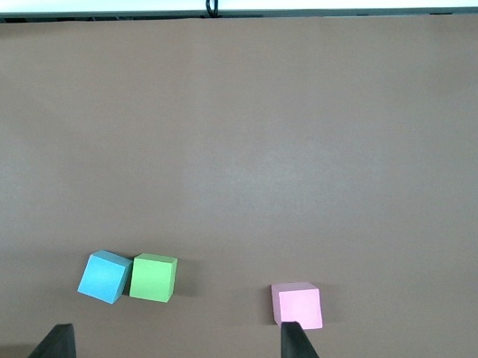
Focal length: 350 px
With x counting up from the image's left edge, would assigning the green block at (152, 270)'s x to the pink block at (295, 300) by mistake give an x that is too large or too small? too small
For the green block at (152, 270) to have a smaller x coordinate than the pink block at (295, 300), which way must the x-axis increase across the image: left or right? right
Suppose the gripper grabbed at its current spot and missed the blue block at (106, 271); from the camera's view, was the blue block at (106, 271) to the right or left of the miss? left
